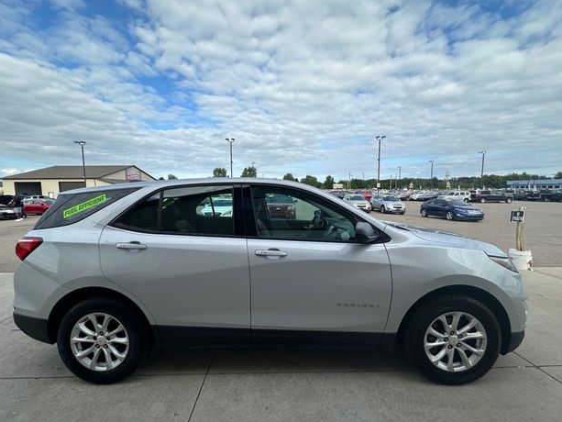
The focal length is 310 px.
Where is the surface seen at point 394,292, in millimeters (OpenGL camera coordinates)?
(945, -677, -2566)

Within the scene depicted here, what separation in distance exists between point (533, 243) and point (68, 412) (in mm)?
12359

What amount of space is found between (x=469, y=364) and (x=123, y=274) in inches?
119

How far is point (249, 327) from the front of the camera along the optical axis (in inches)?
103

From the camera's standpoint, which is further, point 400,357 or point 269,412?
point 400,357

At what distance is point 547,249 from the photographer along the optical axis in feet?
28.6

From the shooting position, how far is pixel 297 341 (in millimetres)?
2625

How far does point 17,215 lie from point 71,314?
76.8 feet

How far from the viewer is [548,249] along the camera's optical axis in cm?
872

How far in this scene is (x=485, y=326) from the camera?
8.54ft

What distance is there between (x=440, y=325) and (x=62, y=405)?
10.3 ft

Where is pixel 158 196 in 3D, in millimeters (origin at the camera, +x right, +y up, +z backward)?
(-1118, 128, -2776)

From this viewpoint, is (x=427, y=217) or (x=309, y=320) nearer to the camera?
(x=309, y=320)

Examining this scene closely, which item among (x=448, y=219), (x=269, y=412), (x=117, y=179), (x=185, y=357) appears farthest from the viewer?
(x=117, y=179)

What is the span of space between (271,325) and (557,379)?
2587 millimetres

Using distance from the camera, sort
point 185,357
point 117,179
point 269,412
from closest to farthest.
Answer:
point 269,412, point 185,357, point 117,179

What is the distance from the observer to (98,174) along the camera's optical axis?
211ft

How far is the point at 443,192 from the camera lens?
55.3 meters

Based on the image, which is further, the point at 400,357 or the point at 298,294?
the point at 400,357

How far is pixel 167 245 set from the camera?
101 inches

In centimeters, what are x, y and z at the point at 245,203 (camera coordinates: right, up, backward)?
(-32, 7, -277)

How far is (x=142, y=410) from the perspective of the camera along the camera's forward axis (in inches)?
92.0

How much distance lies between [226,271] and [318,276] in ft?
2.51
